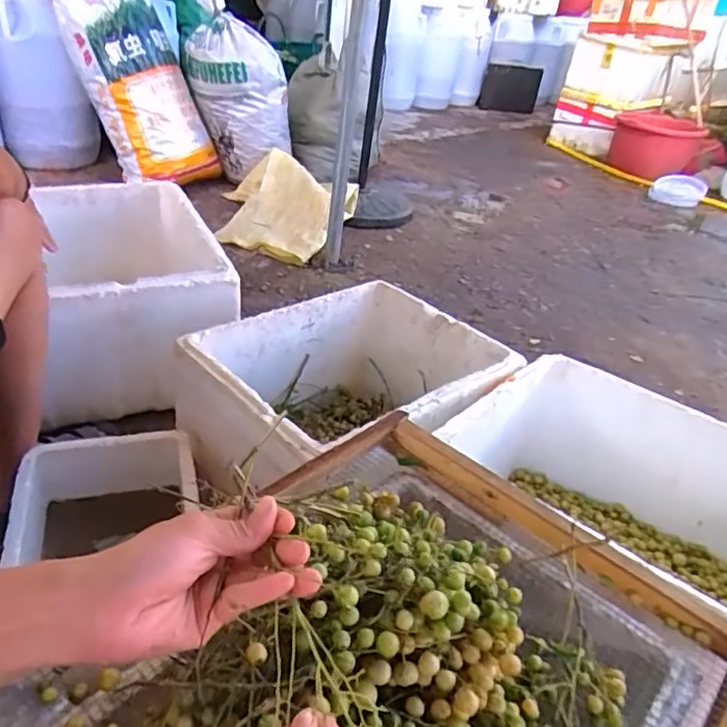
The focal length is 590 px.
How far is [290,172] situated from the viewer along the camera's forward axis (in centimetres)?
215.3

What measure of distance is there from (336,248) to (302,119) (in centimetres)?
87.6

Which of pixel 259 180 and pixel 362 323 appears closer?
pixel 362 323

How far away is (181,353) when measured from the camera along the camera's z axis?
90.2cm

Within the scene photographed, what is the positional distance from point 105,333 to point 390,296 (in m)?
0.543

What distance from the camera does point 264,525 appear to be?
38.0cm

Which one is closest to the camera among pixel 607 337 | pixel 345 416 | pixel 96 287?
pixel 96 287

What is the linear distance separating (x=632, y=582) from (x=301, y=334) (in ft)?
2.219

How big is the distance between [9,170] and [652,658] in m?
0.920

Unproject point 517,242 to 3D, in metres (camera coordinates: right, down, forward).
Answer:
(0.552, -0.435, 2.202)

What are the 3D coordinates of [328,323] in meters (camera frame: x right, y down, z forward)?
(-0.070, -0.075, 1.140)

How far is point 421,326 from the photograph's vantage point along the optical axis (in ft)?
3.761

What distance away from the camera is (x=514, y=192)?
258.9 centimetres

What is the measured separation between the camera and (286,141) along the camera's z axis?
7.664ft

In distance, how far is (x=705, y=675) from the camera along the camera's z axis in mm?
573

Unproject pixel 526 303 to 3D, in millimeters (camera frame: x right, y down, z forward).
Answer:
(480, -178, 1803)

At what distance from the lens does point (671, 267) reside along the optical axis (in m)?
2.030

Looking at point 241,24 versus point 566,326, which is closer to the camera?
point 566,326

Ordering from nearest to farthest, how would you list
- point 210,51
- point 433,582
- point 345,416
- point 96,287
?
point 433,582 < point 96,287 < point 345,416 < point 210,51

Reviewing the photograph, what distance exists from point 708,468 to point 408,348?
21.20 inches

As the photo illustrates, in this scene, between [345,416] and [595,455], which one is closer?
[595,455]

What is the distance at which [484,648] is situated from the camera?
0.470m

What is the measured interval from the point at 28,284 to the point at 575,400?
866 millimetres
